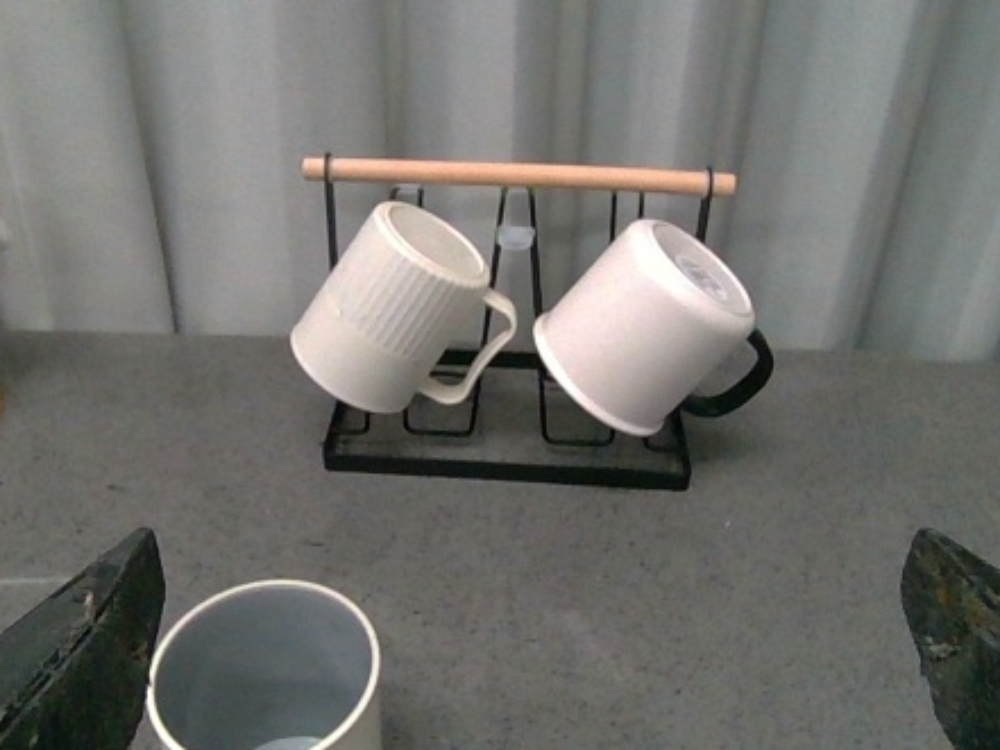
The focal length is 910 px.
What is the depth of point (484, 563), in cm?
49.3
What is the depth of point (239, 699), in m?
0.37
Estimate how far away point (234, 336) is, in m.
0.70
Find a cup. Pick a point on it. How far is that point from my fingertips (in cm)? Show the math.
Where the fingertips would meet: pixel (512, 553), depth ≈ 10.0 cm
Cup: pixel (266, 678), depth ≈ 37.6 cm
Forward = object depth − fingertip depth = 37.6 − 10.0 = 27.6 cm
Right of the fingertips ≈ -8.1 cm
Down from the fingertips ≈ 11.5 cm
Total distance = √(forward² + right² + down²) = √(27.6² + (-8.1)² + 11.5²) = 31.0 cm
